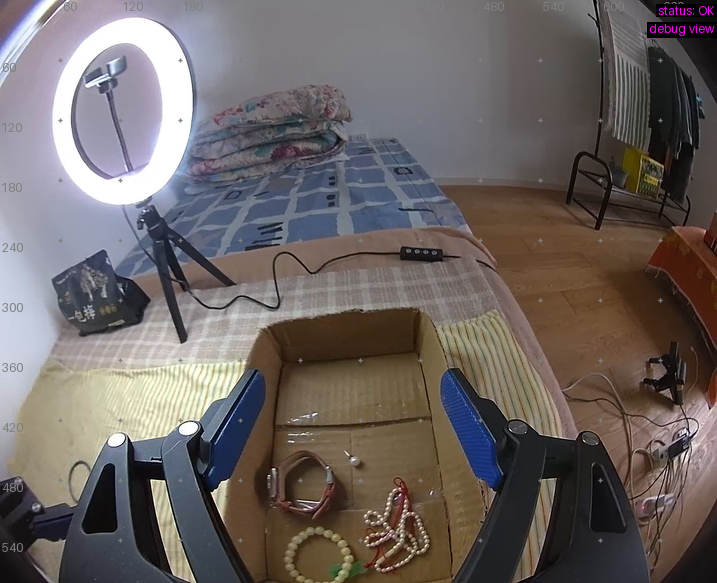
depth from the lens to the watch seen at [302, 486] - 20.0 centimetres.
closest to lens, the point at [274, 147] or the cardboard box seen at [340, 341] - The cardboard box seen at [340, 341].
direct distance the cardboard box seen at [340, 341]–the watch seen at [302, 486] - 15.1 centimetres.
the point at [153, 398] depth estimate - 27.7 centimetres.
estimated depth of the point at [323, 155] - 95.0 centimetres.
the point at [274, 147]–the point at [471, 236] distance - 80.9 centimetres.
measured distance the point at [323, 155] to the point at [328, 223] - 52.6 centimetres.
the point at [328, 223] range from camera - 58.8 centimetres.
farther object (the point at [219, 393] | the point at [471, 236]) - The point at [471, 236].
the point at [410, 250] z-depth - 43.1 centimetres.
